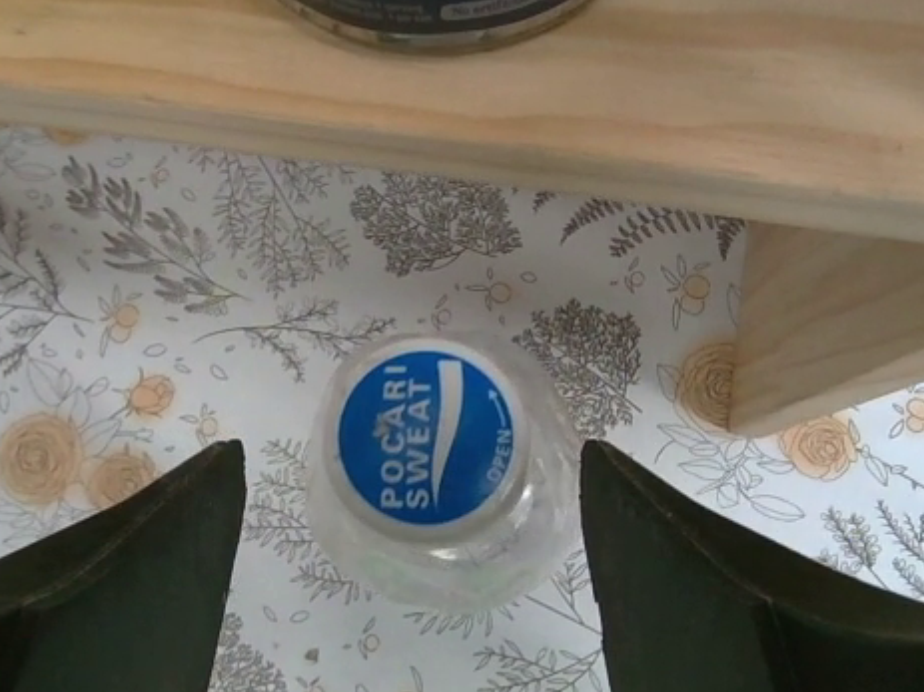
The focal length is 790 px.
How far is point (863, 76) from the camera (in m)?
0.113
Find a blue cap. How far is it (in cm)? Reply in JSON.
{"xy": [428, 429], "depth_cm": 10.9}
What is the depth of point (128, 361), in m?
0.340
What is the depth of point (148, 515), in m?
0.103
